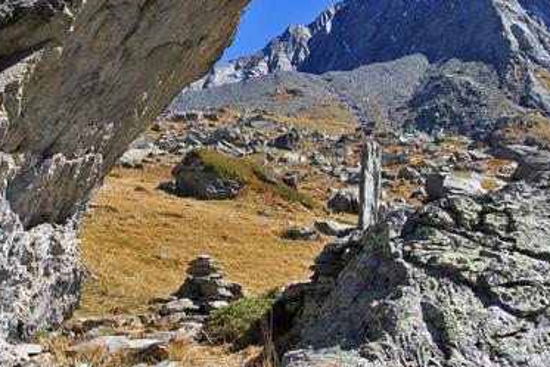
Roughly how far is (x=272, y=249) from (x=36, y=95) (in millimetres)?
20669

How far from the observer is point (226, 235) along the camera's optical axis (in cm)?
3187

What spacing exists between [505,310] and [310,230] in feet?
88.3

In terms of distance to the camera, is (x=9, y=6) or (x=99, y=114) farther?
(x=99, y=114)

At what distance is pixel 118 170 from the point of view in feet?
160

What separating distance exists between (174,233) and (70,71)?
19595 millimetres

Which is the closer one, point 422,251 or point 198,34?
point 422,251

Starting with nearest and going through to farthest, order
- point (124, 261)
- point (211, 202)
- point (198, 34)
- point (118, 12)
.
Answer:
point (118, 12)
point (198, 34)
point (124, 261)
point (211, 202)

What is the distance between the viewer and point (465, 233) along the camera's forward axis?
9.47 meters

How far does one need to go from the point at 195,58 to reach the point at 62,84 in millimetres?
4070

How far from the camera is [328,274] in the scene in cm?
1349

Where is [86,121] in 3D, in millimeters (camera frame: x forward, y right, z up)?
(12612, -3389, 1119)

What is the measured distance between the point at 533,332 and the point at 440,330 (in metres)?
1.09

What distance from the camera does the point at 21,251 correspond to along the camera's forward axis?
12607 millimetres

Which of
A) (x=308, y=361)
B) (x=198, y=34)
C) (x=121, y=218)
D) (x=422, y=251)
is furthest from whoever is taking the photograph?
(x=121, y=218)

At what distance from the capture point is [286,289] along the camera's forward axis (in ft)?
47.9

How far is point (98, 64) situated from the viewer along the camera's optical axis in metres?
11.5

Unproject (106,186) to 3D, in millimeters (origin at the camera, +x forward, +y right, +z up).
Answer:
(40073, -9528, -133)

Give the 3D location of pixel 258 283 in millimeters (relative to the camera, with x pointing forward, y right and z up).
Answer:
(23234, -531, -3232)

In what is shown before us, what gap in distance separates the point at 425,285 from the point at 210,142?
69.9 metres

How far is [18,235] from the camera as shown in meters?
12.4

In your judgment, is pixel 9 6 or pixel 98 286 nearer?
pixel 9 6

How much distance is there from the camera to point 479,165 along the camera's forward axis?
78.2 meters
